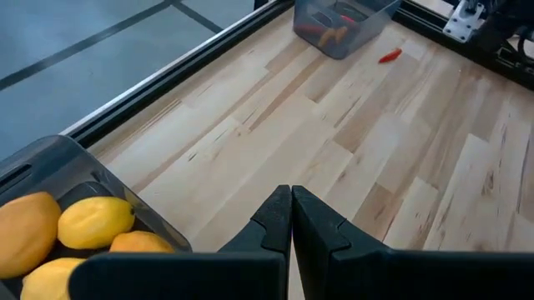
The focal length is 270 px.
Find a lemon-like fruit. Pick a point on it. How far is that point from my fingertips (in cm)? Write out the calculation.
Where the fingertips would meet: pixel (293, 199), depth: about 11.0 cm
Lemon-like fruit: pixel (98, 217), depth: about 25.7 cm
Ahead = object depth - fingertip depth = 25.7 - 11.0 = 14.7 cm
Right of the fingertips: about -17.3 cm
Down from the fingertips: about 4.3 cm
Straight-line distance = sqrt(ahead^2 + right^2 + down^2) = sqrt(14.7^2 + (-17.3)^2 + 4.3^2) = 23.1 cm
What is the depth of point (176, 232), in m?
0.229
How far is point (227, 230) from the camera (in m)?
0.315
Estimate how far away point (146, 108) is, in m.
0.387
